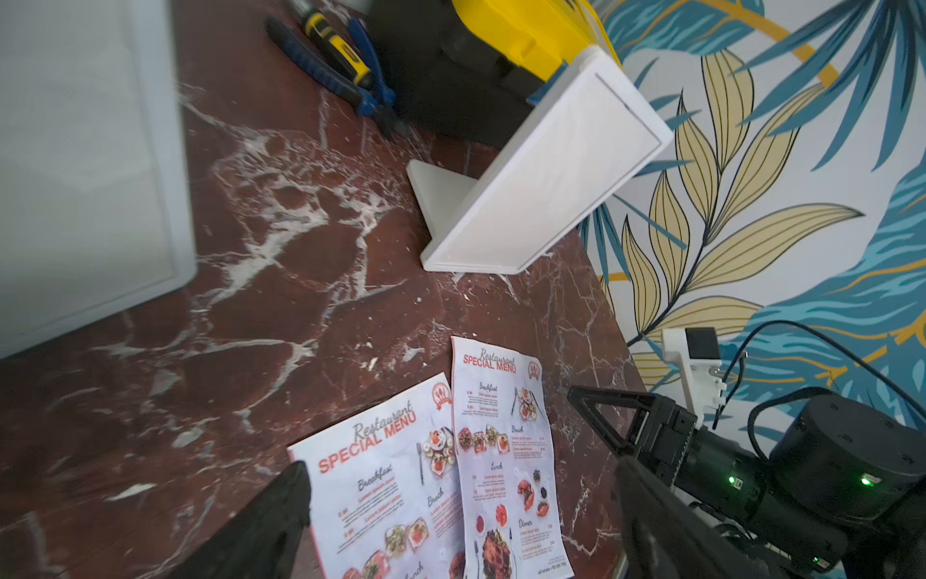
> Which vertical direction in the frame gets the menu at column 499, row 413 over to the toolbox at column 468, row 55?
Up
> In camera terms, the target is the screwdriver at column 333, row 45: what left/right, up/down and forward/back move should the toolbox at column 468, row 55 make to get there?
Left by 13.7 cm / up by 2.3 cm / forward by 1.9 cm
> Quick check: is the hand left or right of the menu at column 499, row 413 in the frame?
Left
